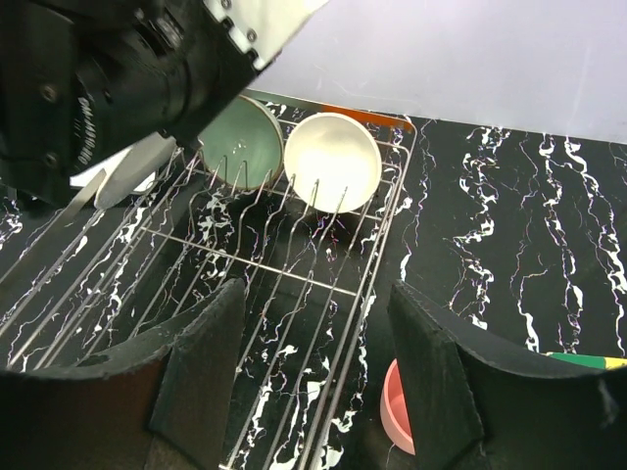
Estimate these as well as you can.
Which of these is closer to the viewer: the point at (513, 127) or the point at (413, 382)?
point at (413, 382)
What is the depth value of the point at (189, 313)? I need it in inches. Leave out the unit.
4.2
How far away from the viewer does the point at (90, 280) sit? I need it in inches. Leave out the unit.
18.1
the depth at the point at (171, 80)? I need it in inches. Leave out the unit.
6.9
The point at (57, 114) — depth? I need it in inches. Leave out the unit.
5.4
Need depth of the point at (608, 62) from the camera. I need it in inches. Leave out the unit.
19.3
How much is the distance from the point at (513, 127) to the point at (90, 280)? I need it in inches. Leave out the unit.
25.2
